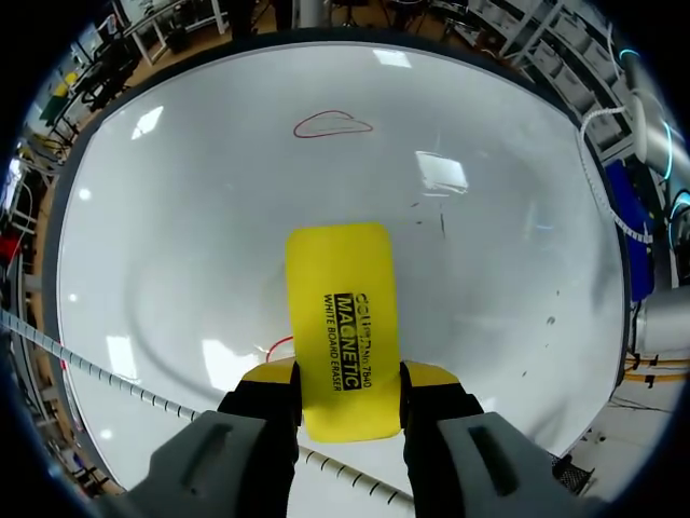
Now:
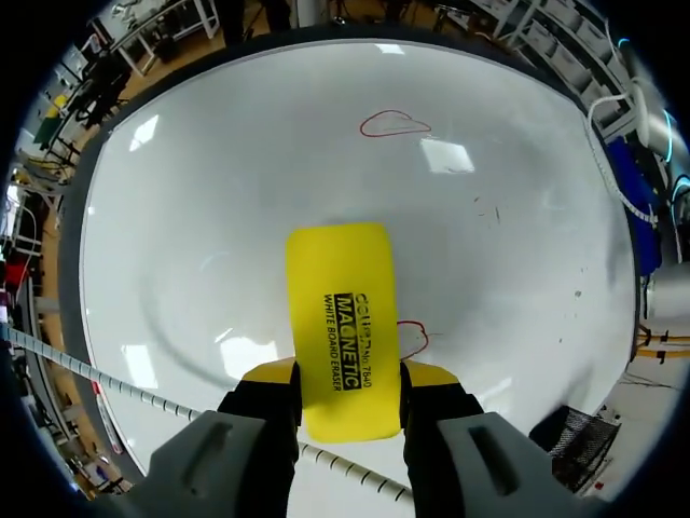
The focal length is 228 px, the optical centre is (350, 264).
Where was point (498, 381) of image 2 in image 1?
hidden
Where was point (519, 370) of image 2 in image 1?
hidden
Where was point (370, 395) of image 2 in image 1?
moved
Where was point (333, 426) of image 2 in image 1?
moved
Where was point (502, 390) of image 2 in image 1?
hidden
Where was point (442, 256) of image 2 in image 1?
hidden
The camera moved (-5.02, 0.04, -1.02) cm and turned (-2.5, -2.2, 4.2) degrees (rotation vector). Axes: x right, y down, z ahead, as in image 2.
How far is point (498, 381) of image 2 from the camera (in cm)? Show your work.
Match in image 1: hidden, so can't triangulate
Depth by eye: about 13.5 cm
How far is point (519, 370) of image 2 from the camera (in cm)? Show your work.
Match in image 1: hidden, so can't triangulate
Depth by eye: about 13.7 cm
